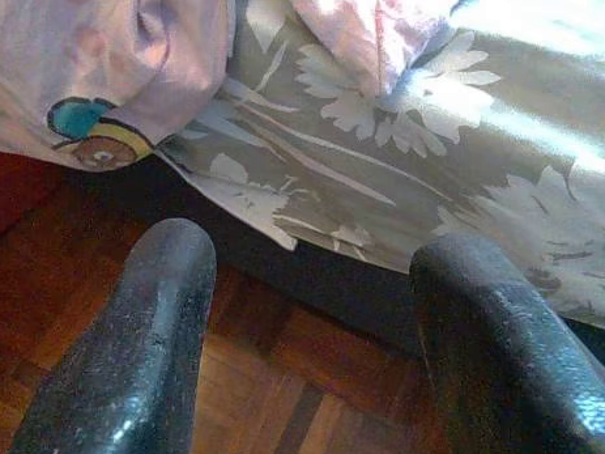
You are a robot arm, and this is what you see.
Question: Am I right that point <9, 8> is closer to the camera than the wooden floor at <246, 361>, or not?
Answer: Yes

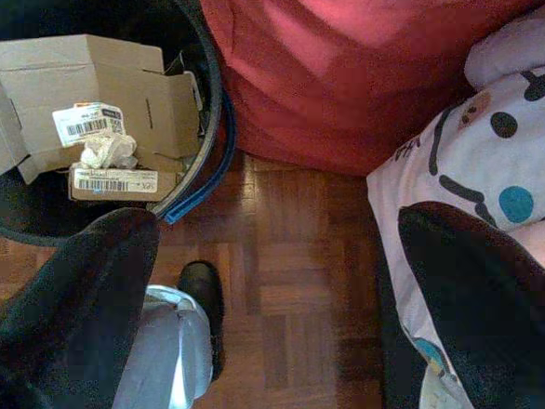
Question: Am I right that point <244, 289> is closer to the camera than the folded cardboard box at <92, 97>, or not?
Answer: No

